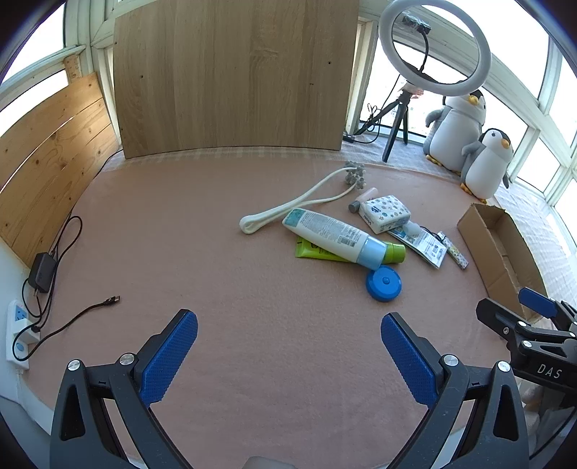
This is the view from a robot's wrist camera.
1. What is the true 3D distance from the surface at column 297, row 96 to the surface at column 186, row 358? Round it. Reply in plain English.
Around 19 inches.
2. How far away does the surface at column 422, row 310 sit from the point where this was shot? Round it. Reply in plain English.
It's roughly 10 inches from the lens.
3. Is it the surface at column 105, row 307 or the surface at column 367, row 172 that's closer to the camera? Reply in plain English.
Closer: the surface at column 105, row 307
